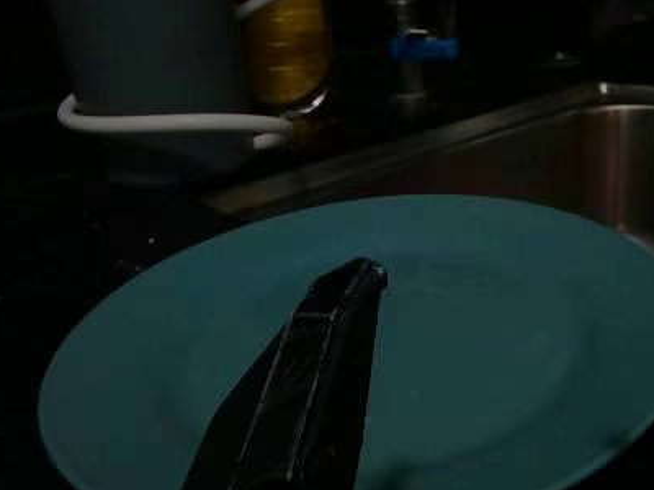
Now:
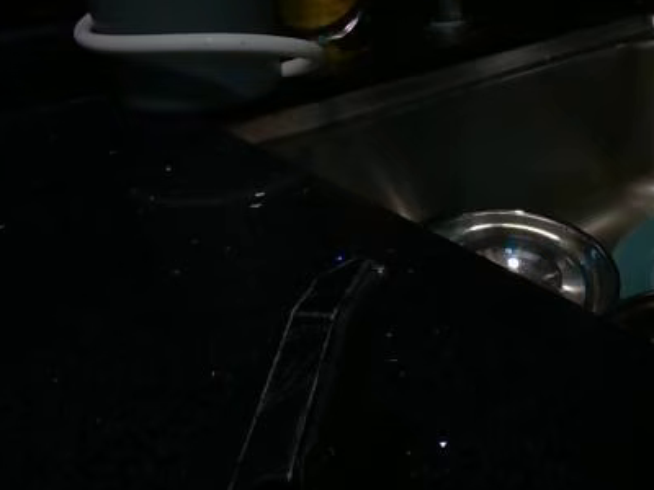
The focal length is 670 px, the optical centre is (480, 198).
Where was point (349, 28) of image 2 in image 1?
[316, 103]
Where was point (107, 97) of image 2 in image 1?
[86, 172]
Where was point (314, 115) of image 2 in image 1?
[285, 184]
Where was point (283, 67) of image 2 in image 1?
[256, 141]
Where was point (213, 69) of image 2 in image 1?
[191, 145]
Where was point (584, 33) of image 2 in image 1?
[536, 101]
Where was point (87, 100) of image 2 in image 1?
[67, 176]
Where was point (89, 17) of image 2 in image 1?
[72, 98]
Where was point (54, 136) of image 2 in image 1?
[38, 211]
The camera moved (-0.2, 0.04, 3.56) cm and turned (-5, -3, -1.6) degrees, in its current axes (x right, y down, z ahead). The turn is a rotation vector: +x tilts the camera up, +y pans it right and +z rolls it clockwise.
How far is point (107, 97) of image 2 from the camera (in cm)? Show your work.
In image 1: (86, 172)
Lens distortion: small
Without the rotation = (86, 172) rotated by (5, 3, 1.6) degrees = (131, 104)
Shift in x = 131 − 107 = 24 px
Pixels from centre = 131 − 480 = -349 px
Depth = (focal length × move right − pixels from centre × move ahead) ÷ shift = (670 × (-0.2) − (-349) × 3.56) ÷ 24 = (-134 − (-1242.44)) ÷ 24 = 1108.44 ÷ 24 = 46.2 cm
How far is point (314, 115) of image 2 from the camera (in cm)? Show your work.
In image 1: (285, 184)
Lens distortion: small
Without the rotation = (285, 184) rotated by (5, 3, 1.6) degrees = (323, 121)
Shift in x = 323 − 314 = 9 px, too small to triangulate
Estimated depth ≈ 48.6 cm
